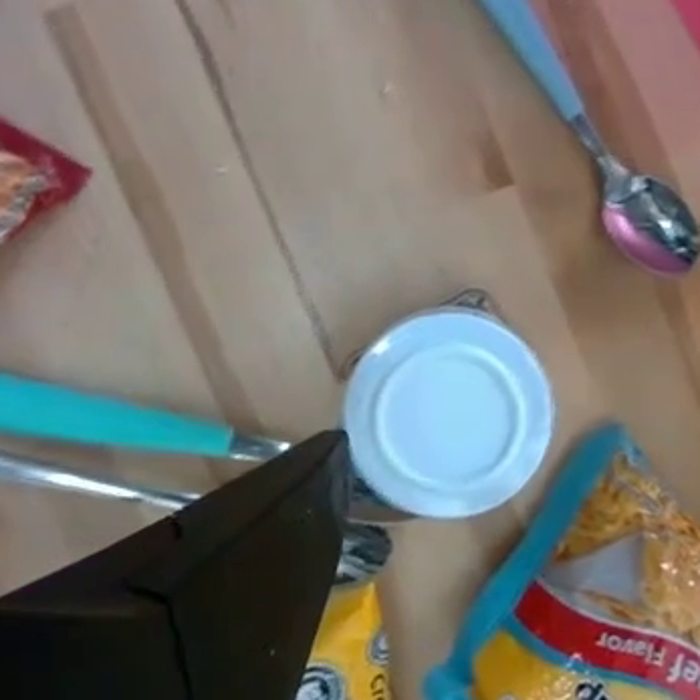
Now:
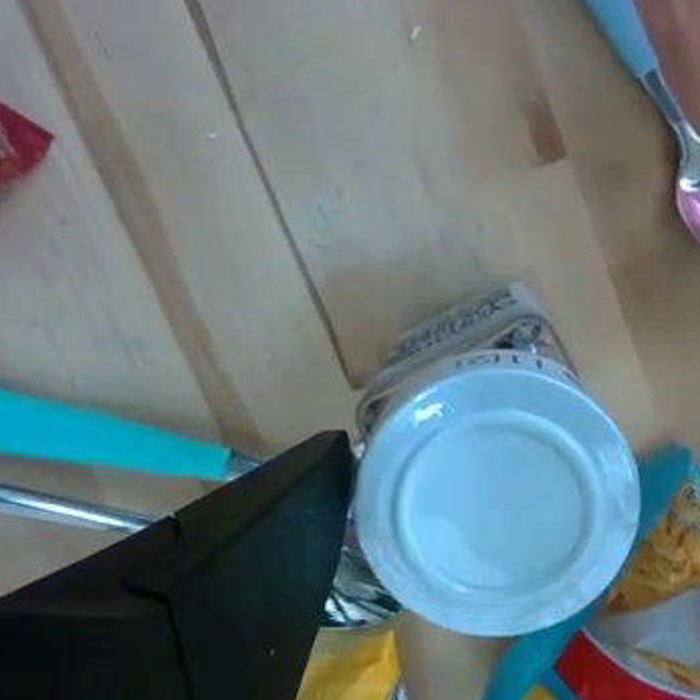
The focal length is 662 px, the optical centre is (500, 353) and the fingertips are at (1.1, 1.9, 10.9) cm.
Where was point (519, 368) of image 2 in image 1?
[470, 315]
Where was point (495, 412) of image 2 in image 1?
[449, 346]
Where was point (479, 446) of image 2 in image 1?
[437, 375]
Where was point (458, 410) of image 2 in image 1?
[421, 344]
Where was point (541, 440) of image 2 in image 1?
[484, 365]
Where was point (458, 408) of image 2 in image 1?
[421, 342]
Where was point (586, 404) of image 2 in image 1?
[520, 349]
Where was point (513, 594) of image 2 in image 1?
[467, 481]
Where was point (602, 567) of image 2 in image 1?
[524, 461]
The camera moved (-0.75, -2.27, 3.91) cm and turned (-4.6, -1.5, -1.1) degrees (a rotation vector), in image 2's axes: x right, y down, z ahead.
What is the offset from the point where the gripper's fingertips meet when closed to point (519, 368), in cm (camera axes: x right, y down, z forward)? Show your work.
Match in image 1: (470, 315)
Lens distortion: small
With the camera's turn undone = (470, 315) rotated by (4.6, 1.5, 1.1) degrees = (488, 261)
Shift in y = 261 - 368 = -107 px
Pixels from centre = 261 - 353 = -92 px
Depth = (focal length * move down - pixels from centre * move ahead) / shift = (662 * (-2.27) - (-92) * 3.91) / (-107) = (-1502.74 - (-359.72)) / (-107) = -1143.02 / (-107) = 10.7 cm
Right of the camera = (x - centre x) * depth / focal length = (519 - 500) * 10.7 / 662 = 0.3 cm
Down from the camera = (y - centre y) * depth / focal length = (368 - 353) * 10.7 / 662 = 0.2 cm
Offset = (right, down, depth) - fingertips = (0.3, 0.2, 10.7) - (1.1, 1.9, 10.9) = (-0.8, -1.7, -0.2) cm
Between the fingers? maybe
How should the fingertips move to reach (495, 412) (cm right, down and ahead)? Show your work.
Match in image 1: (449, 346)
Lens distortion: small
With the camera's turn undone = (449, 346) rotated by (4.6, 1.5, 1.1) degrees = (467, 292)
Shift in y = 292 - 412 = -120 px
Pixels from centre = 292 - 353 = -61 px
Depth = (focal length * move down - pixels from centre * move ahead) / shift = (662 * (-2.27) - (-61) * 3.91) / (-120) = (-1502.74 - (-238.51)) / (-120) = -1264.23 / (-120) = 10.5 cm
Right of the camera = (x - centre x) * depth / focal length = (495 - 500) * 10.5 / 662 = -0.1 cm
Down from the camera = (y - centre y) * depth / focal length = (412 - 353) * 10.5 / 662 = 0.9 cm
Offset = (right, down, depth) - fingertips = (-0.1, 0.9, 10.5) - (1.1, 1.9, 10.9) = (-1.2, -1.0, -0.4) cm
Between the fingers? yes
